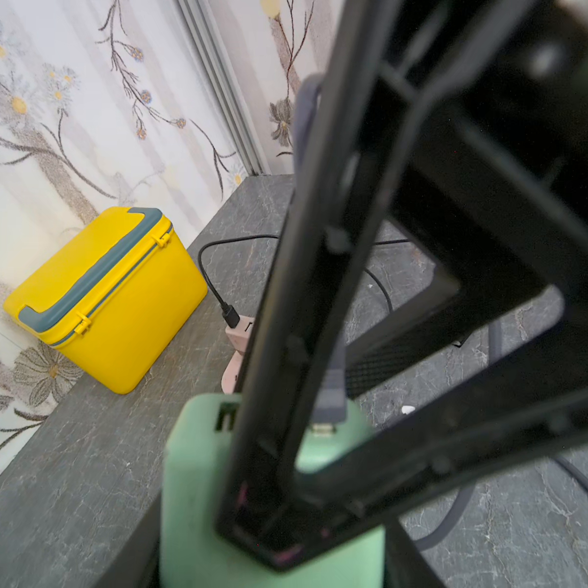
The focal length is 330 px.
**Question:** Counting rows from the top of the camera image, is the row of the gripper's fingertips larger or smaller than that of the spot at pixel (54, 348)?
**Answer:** Larger

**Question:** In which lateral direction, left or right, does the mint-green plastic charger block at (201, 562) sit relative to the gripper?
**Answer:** Left

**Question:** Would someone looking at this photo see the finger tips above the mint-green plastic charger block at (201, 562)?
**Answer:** Yes

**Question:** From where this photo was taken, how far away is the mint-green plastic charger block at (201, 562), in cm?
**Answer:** 5.7 cm

